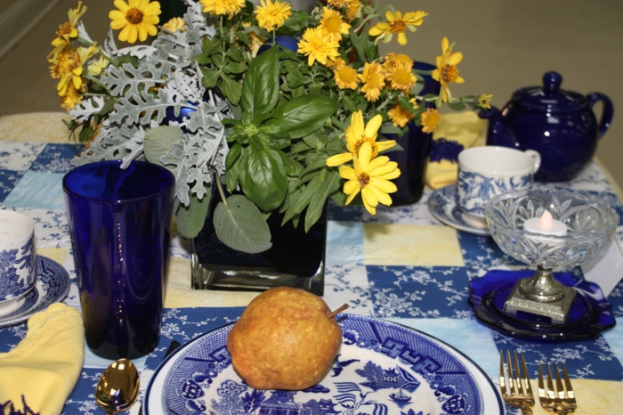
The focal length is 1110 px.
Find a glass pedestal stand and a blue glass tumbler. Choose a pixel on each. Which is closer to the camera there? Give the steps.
Glass pedestal stand: at (547, 248), depth ≈ 106.0 cm
Blue glass tumbler: at (120, 253), depth ≈ 93.1 cm
Compare the depths: 93.1 < 106.0
Answer: blue glass tumbler
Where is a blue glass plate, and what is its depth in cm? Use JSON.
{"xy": [534, 325], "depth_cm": 104.6}
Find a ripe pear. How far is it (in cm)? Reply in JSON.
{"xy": [285, 340], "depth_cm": 91.0}
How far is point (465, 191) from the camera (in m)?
1.24
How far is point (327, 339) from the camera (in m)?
0.93
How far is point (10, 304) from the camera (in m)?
1.03
